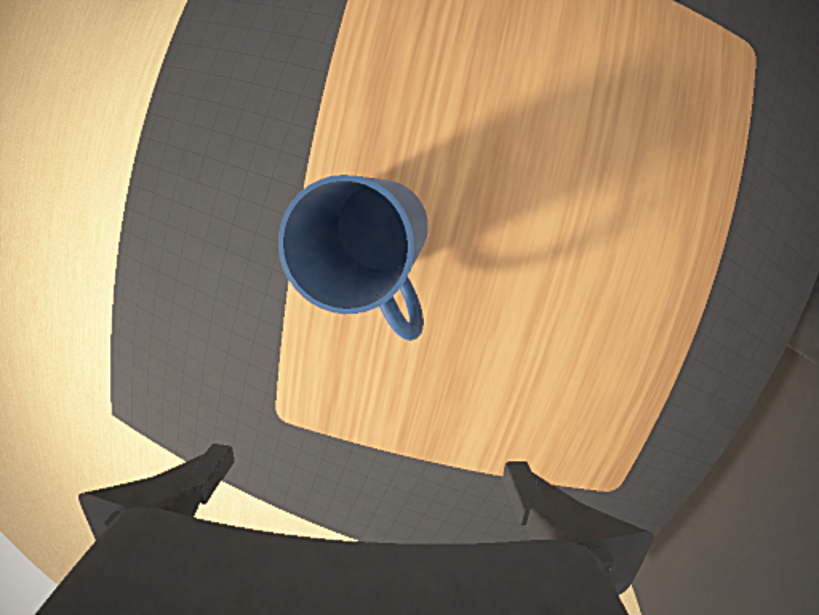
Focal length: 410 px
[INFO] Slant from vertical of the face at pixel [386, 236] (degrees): 90°
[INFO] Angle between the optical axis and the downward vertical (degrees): 18°
